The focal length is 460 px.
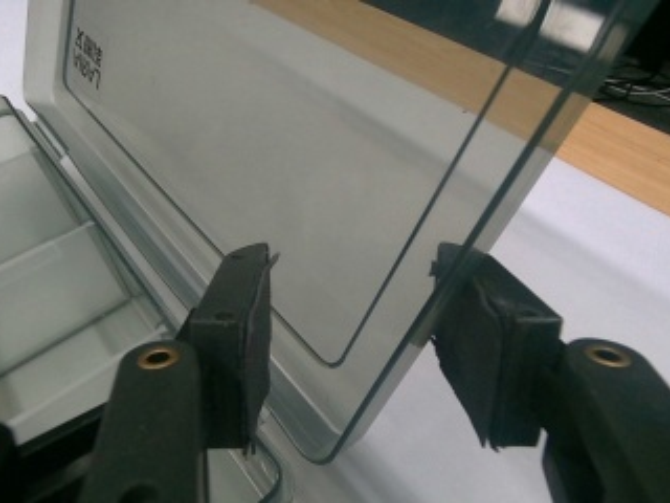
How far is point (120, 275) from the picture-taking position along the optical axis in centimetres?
15.4

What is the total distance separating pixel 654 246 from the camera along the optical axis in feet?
0.641

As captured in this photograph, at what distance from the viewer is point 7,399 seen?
14.1 centimetres

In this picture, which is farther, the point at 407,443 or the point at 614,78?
the point at 614,78

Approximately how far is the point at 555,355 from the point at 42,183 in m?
0.175

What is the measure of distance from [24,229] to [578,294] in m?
0.216

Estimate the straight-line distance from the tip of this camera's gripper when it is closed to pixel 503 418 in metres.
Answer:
0.048

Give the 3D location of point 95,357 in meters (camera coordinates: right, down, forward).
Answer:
(-0.082, 0.036, 0.152)

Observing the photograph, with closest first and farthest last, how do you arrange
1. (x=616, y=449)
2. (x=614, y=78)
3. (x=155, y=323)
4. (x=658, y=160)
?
(x=616, y=449), (x=155, y=323), (x=658, y=160), (x=614, y=78)

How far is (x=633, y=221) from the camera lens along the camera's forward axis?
205mm

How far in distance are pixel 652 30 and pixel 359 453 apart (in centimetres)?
191.3

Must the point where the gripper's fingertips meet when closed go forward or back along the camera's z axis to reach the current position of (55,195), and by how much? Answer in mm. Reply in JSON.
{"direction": "forward", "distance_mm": 58}

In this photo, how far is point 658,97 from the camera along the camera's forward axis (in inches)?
58.24

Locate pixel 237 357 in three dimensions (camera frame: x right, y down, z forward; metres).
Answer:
(-0.015, 0.017, 0.071)

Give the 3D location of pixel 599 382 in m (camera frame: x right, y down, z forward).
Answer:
(0.035, 0.018, 0.062)

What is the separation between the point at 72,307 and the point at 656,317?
8.19 inches

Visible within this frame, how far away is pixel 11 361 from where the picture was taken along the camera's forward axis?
14.5 cm

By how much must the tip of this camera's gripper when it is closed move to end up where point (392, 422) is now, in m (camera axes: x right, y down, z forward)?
(0.015, 0.047, 0.032)

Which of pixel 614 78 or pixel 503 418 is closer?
pixel 503 418

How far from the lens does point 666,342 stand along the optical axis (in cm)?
16.6

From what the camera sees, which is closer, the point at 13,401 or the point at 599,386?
the point at 599,386

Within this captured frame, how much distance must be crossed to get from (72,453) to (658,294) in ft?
0.654

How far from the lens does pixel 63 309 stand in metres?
0.146

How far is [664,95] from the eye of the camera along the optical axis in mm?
1481

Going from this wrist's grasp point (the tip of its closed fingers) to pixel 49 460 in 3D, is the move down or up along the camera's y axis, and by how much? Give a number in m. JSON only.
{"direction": "down", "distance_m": 0.020}

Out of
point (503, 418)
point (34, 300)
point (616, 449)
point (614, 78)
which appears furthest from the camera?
point (614, 78)
